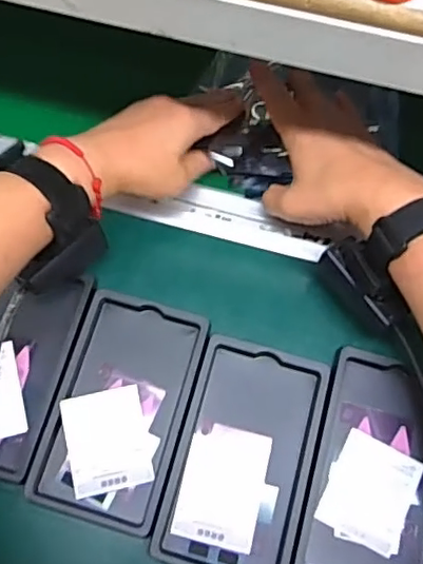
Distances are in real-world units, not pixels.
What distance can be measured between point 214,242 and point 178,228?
0.032 meters

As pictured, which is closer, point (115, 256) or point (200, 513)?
point (200, 513)

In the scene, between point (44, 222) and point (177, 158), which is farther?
point (177, 158)

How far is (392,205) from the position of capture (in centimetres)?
40.8

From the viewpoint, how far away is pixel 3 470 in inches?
16.76

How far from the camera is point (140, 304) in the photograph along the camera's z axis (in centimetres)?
46.9

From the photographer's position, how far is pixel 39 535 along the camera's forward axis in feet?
1.378

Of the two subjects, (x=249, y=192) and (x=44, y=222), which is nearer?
(x=44, y=222)

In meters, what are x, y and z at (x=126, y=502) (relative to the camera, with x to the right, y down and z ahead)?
(-0.061, 0.154, 0.434)

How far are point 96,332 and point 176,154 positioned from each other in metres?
0.147

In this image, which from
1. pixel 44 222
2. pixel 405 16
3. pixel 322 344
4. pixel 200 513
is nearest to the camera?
pixel 405 16

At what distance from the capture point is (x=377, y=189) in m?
0.417

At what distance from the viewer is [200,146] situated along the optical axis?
47.9cm

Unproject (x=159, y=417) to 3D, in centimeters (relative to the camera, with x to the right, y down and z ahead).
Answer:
(-3.8, 9.8, 44.9)

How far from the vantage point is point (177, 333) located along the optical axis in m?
0.479

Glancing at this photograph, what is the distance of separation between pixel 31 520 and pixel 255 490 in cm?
15.6

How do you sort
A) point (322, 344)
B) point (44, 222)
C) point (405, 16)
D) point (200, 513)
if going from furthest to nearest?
point (322, 344) → point (200, 513) → point (44, 222) → point (405, 16)

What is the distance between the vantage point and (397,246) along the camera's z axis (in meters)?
0.404

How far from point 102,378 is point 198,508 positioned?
115 mm

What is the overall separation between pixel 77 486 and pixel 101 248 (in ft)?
0.566

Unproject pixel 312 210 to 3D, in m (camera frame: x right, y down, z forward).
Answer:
(0.072, -0.052, 0.444)

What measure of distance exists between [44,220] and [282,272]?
20.0 cm

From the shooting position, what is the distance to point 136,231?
1.662 ft
